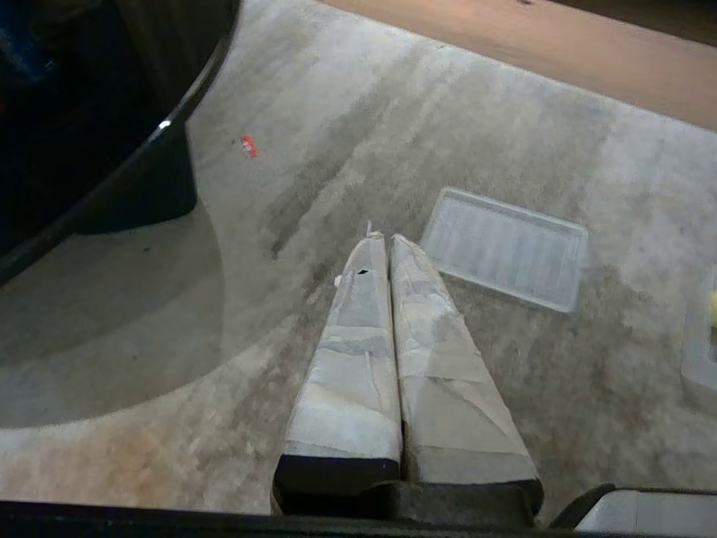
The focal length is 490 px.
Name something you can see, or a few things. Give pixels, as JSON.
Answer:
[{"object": "clear box", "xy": [698, 373]}]

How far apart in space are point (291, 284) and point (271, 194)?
19.9cm

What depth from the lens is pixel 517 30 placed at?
46.92 inches

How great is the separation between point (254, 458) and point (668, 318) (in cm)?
67.4

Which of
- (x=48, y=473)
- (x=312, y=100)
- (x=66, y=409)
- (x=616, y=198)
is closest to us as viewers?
(x=48, y=473)

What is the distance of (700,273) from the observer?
2.717ft

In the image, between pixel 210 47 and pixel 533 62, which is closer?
pixel 210 47

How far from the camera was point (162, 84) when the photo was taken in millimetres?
417

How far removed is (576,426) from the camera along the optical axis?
0.688 meters

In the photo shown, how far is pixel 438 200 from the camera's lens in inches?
35.33

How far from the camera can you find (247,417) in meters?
0.681

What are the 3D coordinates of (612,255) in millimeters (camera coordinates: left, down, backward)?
(-434, -22, -843)

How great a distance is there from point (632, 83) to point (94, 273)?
3.847 ft

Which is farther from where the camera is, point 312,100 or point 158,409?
point 312,100

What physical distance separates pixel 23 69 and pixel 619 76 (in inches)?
45.07

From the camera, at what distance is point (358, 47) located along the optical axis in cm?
114.8

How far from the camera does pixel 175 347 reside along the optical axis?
734 mm

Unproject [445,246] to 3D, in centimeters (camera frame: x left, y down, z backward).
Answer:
(-14.9, -3.8, -84.3)
